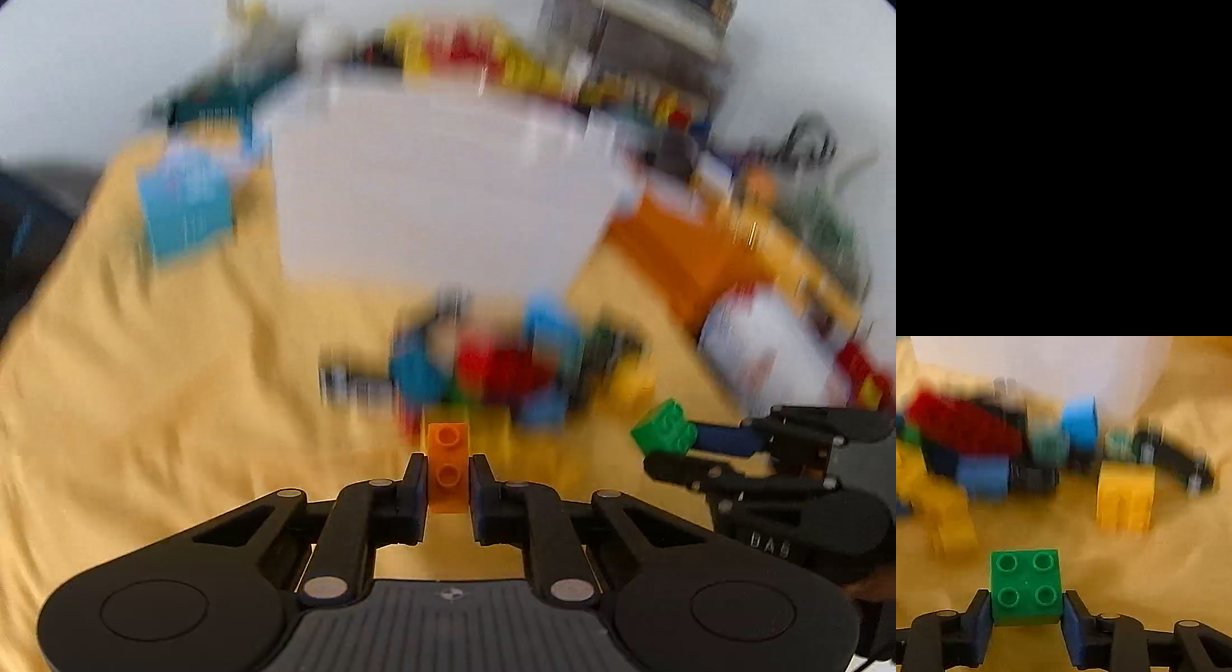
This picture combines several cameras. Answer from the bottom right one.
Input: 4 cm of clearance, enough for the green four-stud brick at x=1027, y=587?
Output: yes
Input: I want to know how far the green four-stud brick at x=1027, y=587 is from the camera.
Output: 13 cm
